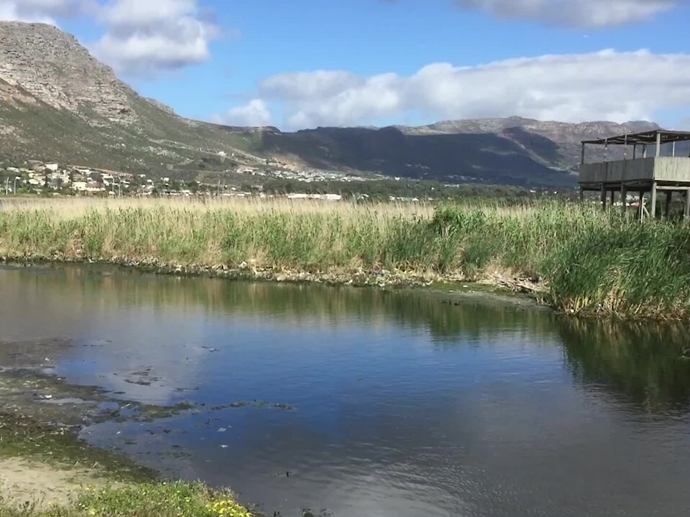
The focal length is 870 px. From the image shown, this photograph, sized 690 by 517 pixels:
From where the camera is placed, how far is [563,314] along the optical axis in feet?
51.5

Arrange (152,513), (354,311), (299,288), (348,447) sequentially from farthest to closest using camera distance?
(299,288), (354,311), (348,447), (152,513)

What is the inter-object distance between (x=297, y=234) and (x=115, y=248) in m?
6.19

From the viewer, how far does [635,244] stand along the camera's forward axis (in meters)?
15.9

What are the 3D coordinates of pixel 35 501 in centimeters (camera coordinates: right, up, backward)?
(-197, -155, -555)

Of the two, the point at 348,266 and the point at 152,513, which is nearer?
the point at 152,513

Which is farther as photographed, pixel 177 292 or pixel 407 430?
pixel 177 292

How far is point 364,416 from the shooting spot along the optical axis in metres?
8.58

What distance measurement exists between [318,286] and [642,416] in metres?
11.3

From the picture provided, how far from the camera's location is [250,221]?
2338 centimetres

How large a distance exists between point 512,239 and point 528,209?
4.93 feet

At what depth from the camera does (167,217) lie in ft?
81.8

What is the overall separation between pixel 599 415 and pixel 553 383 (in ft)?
4.57

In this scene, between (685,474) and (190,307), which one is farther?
(190,307)

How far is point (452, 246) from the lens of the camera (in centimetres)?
2106

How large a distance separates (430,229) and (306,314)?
719 cm

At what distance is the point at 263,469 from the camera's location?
6.92 metres

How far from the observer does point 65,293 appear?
17.8m

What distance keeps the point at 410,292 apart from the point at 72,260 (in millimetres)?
11041

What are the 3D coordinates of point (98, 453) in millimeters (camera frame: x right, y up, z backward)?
(-2004, -1584, -7069)

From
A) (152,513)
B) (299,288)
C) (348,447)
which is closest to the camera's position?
(152,513)

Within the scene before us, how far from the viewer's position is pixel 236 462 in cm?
704

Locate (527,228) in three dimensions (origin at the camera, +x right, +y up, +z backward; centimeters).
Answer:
(445, 73, -2132)
